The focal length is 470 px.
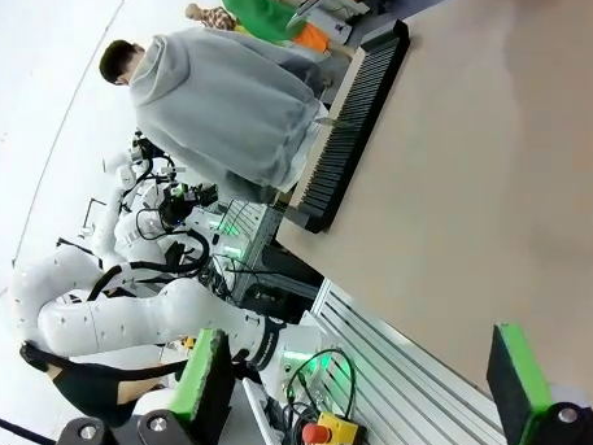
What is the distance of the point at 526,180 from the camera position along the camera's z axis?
0.464 metres

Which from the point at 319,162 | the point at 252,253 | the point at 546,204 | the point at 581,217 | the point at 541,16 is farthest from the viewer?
the point at 252,253

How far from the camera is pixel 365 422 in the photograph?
820 millimetres

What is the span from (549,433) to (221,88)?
4.018 ft

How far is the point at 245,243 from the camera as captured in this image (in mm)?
2239

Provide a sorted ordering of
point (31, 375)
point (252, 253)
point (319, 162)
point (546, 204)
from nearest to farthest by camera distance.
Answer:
point (546, 204) → point (319, 162) → point (252, 253) → point (31, 375)

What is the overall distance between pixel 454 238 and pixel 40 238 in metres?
5.279

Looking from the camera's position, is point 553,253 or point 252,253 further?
point 252,253

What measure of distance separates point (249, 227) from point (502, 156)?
183.9 cm

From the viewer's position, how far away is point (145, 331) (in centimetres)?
95.9

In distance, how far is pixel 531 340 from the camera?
38.2 centimetres

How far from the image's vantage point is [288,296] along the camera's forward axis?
8.045 feet

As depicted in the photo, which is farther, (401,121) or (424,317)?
(401,121)

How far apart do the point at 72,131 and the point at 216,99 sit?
4074 millimetres

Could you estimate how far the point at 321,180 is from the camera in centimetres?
100.8

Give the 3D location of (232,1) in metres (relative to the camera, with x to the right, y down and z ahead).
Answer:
(-0.568, -1.838, 3.616)

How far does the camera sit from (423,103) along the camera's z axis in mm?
763

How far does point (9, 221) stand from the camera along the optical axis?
464.3cm

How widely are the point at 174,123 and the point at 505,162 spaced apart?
3.024 ft

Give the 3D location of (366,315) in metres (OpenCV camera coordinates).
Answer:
(0.145, 0.198, 0.967)

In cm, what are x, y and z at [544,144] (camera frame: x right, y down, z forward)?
(26.8, -8.4, 45.4)

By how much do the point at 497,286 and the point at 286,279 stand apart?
176.8 cm

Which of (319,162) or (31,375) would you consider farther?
(31,375)
